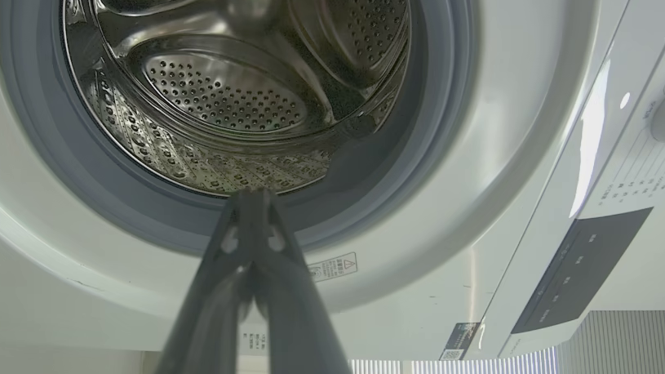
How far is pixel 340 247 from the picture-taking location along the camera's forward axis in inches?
15.29

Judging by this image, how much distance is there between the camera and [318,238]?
377 millimetres

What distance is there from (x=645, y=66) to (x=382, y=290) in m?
0.265

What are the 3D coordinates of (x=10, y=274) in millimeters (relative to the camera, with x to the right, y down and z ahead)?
(-313, 88, 343)

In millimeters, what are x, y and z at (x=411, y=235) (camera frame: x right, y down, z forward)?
(69, 44, 384)

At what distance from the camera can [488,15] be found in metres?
0.283

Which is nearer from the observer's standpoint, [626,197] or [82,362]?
[626,197]

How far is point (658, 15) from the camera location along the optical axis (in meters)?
0.285

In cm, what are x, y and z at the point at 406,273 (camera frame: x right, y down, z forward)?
(6.7, 8.1, 39.8)

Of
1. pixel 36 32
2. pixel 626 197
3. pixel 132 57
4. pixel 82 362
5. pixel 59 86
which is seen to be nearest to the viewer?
pixel 36 32

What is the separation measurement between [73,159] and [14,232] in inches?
4.03

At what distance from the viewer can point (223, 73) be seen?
26.44 inches

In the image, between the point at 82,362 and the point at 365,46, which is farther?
the point at 82,362

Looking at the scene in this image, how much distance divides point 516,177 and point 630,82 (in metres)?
0.097

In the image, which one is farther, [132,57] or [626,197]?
[132,57]

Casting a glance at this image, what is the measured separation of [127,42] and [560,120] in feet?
2.015

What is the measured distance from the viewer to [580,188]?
1.176 ft

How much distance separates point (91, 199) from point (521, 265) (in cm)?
39.3

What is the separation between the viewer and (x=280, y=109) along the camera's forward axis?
2.375ft

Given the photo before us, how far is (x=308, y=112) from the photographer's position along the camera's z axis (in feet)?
2.399

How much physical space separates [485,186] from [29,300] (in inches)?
17.73

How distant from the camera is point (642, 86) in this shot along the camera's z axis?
314mm

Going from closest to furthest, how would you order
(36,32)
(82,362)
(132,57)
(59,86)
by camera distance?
(36,32) < (59,86) < (132,57) < (82,362)
